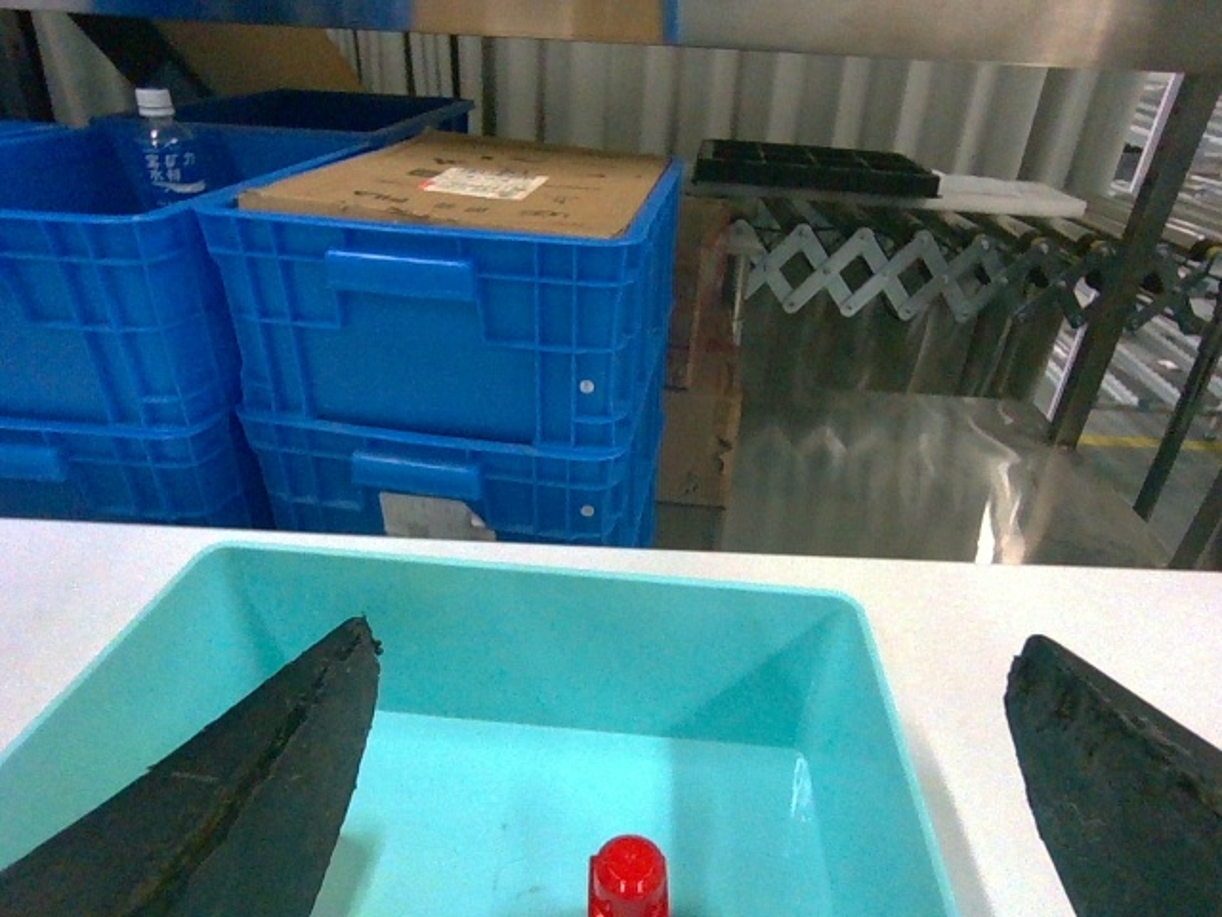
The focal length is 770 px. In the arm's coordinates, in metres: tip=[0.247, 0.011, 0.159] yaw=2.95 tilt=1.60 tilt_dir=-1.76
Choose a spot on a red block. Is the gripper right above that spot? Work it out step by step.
Red block: at (629, 885)
Going straight down, the gripper lands: below the image
Offset right in the image ≈ -0.004 m
Offset up in the image ≈ 0.081 m
Image right, in the arm's axes = (cos(yaw), sin(yaw)) = (cos(2.95), sin(2.95)) = (-0.982, 0.190)
Image up, in the arm's axes = (-sin(yaw), cos(yaw)) = (-0.190, -0.982)
Move = offset right × image right + offset up × image up = -0.004 × (-0.982, 0.190) + 0.081 × (-0.190, -0.982) = (-0.011, -0.080) m
New position = tip + move = (0.247, 0.011) + (-0.011, -0.080) = (0.236, -0.069) m
Length of the move = √((-0.011)² + (-0.080)²) = 0.081 m
Lined up (within 0.02 m)? 0.081 ≥ 0.02, so no
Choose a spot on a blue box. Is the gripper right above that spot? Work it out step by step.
Blue box: at (575, 640)
Going straight down, the gripper lands: below the image
Offset right in the image ≈ -0.031 m
Offset up in the image ≈ 0.209 m
Image right, in the arm's axes = (cos(yaw), sin(yaw)) = (cos(2.95), sin(2.95)) = (-0.982, 0.190)
Image up, in the arm's axes = (-sin(yaw), cos(yaw)) = (-0.190, -0.982)
Move = offset right × image right + offset up × image up = -0.031 × (-0.982, 0.190) + 0.209 × (-0.190, -0.982) = (-0.009, -0.211) m
New position = tip + move = (0.247, 0.011) + (-0.009, -0.211) = (0.238, -0.200) m
Length of the move = √((-0.009)² + (-0.211)²) = 0.211 m
Lined up (within 0.02 m)? 0.211 ≥ 0.02, so no
